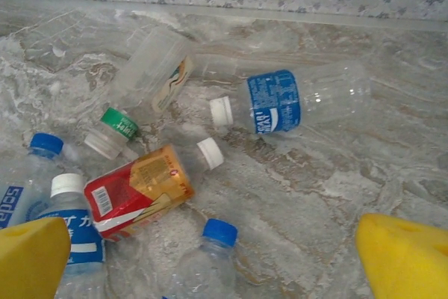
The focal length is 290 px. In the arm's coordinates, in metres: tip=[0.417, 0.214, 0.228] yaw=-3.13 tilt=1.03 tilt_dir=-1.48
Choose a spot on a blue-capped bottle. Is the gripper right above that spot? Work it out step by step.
Blue-capped bottle: at (213, 254)
Spot straight below the gripper: (243, 281)
Error right in the image ~ -0.023 m
Error up in the image ~ 0.017 m
Image right, in the arm's axes = (cos(yaw), sin(yaw)) = (cos(-3.13), sin(-3.13)) = (-1.000, -0.012)
Image up, in the arm's axes = (-sin(yaw), cos(yaw)) = (0.012, -1.000)
Move = error right * image right + error up * image up = -0.023 * (-1.000, -0.012) + 0.017 * (0.012, -1.000) = (0.023, -0.017) m
Target = tip + move = (0.417, 0.214) + (0.023, -0.017) = (0.440, 0.197) m
Length of the move = sqrt(0.023**2 + (-0.017)**2) = 0.029 m
Lined up (within 0.02 m)? 0.029 >= 0.02, so no
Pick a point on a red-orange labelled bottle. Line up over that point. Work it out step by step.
Red-orange labelled bottle: at (138, 190)
Spot straight below the gripper: (243, 281)
Error right in the image ~ -0.085 m
Error up in the image ~ 0.068 m
Image right, in the arm's axes = (cos(yaw), sin(yaw)) = (cos(-3.13), sin(-3.13)) = (-1.000, -0.012)
Image up, in the arm's axes = (-sin(yaw), cos(yaw)) = (0.012, -1.000)
Move = error right * image right + error up * image up = -0.085 * (-1.000, -0.012) + 0.068 * (0.012, -1.000) = (0.086, -0.067) m
Target = tip + move = (0.417, 0.214) + (0.086, -0.067) = (0.503, 0.147) m
Length of the move = sqrt(0.086**2 + (-0.067)**2) = 0.109 m
Lined up already (within 0.02 m)? 0.109 >= 0.02, so no
